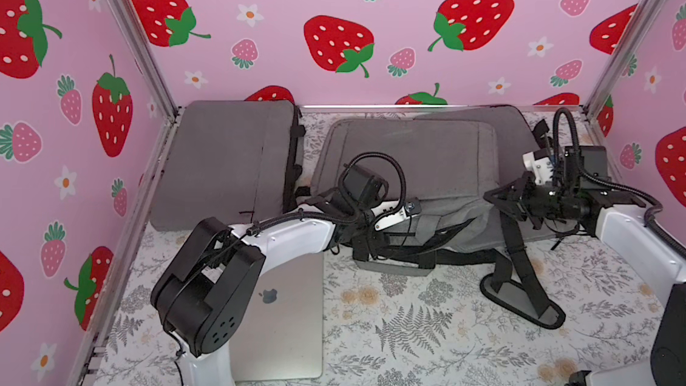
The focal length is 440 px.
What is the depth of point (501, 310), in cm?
88.3
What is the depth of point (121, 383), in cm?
80.6
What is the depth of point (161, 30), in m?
1.076
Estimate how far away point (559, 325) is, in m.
0.860
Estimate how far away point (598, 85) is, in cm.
121.2
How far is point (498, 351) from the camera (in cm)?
83.7
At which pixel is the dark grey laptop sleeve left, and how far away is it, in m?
(218, 146), 1.201 m
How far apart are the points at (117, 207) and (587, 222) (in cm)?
96.4
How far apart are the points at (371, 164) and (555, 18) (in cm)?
62.8
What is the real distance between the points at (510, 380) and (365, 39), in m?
0.805
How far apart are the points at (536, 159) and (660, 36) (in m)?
0.471
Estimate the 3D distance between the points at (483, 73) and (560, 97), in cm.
24.0
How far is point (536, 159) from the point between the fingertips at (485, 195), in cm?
11.8
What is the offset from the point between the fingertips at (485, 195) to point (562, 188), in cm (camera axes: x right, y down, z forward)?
10.1, -2.3, -10.8
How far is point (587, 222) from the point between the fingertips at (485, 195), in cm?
23.5
